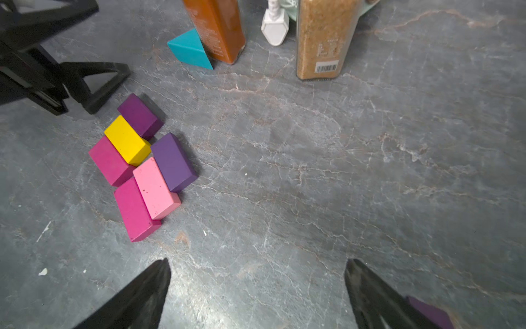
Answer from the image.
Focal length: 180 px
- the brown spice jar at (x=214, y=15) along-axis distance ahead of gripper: 163 mm
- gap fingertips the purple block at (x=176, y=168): 147 mm
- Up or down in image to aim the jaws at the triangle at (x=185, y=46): up
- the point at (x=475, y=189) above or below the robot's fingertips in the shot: above
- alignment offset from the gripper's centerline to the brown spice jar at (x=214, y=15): left 45 mm; up 129 mm
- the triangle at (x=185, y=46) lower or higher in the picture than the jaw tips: higher
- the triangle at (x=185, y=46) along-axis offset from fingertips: 200 mm
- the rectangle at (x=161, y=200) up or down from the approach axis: down
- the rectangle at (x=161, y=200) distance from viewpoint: 196 mm
